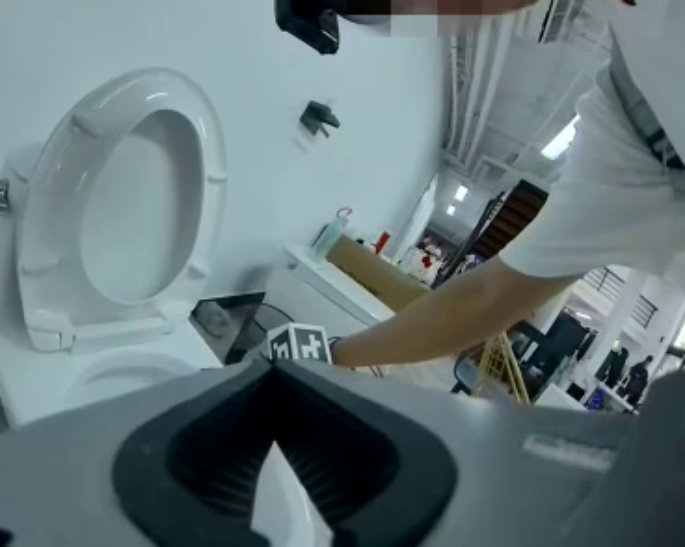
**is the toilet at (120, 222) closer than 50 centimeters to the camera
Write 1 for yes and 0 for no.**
1

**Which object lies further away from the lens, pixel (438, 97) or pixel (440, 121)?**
Pixel (440, 121)

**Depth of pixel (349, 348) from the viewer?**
42.0 centimeters

